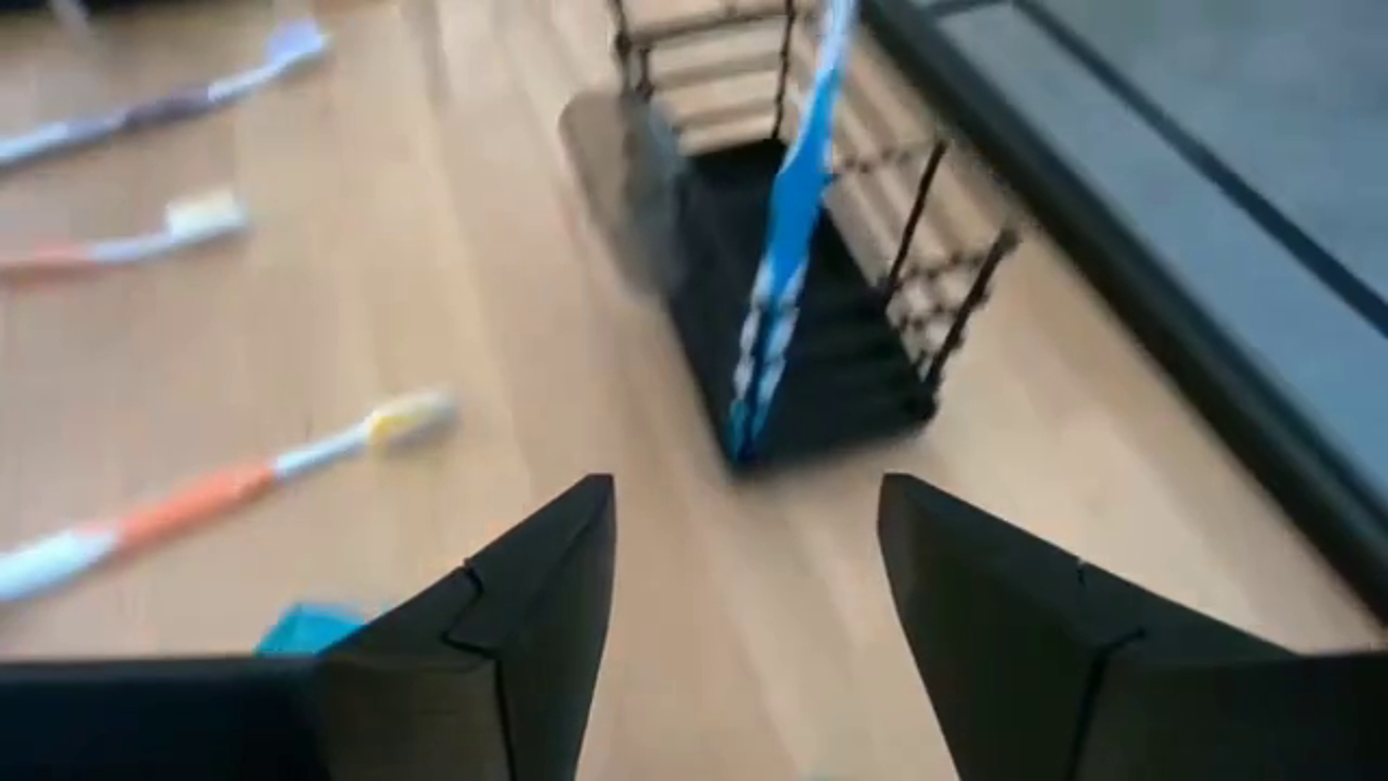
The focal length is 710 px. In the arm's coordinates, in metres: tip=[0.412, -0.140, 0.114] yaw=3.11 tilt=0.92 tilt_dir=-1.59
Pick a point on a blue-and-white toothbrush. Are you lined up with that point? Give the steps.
Blue-and-white toothbrush: pixel (781, 226)
Spot straight below the gripper: (730, 663)
Offset right in the image ≈ 0.013 m
Offset up in the image ≈ 0.089 m
Image right, in the arm's axes = (cos(yaw), sin(yaw)) = (cos(3.11), sin(3.11)) = (-1.000, 0.032)
Image up, in the arm's axes = (-sin(yaw), cos(yaw)) = (-0.032, -1.000)
Move = offset right × image right + offset up × image up = 0.013 × (-1.000, 0.032) + 0.089 × (-0.032, -1.000) = (-0.016, -0.089) m
New position = tip + move = (0.412, -0.140) + (-0.016, -0.089) = (0.396, -0.229) m
Length of the move = √((-0.016)² + (-0.089)²) = 0.090 m
Lined up (within 0.02 m)? 0.090 ≥ 0.02, so no
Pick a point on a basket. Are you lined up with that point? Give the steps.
Basket: pixel (823, 306)
Spot straight below the gripper: (730, 663)
Offset right in the image ≈ 0.039 m
Offset up in the image ≈ 0.127 m
Image right, in the arm's axes = (cos(yaw), sin(yaw)) = (cos(3.11), sin(3.11)) = (-1.000, 0.032)
Image up, in the arm's axes = (-sin(yaw), cos(yaw)) = (-0.032, -1.000)
Move = offset right × image right + offset up × image up = 0.039 × (-1.000, 0.032) + 0.127 × (-0.032, -1.000) = (-0.043, -0.126) m
New position = tip + move = (0.412, -0.140) + (-0.043, -0.126) = (0.369, -0.266) m
Length of the move = √((-0.043)² + (-0.126)²) = 0.133 m
Lined up (within 0.02 m)? 0.133 ≥ 0.02, so no
